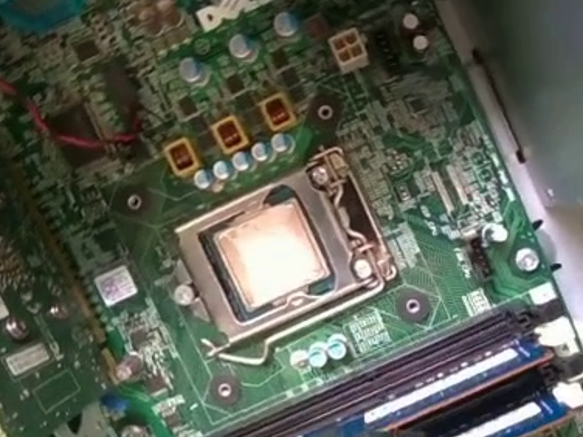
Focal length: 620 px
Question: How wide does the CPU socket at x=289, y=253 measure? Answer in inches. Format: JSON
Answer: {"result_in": 2.7}

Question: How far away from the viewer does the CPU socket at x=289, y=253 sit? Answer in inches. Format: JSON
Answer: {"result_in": 8.4}

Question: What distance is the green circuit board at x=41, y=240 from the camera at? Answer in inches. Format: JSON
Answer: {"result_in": 8.2}

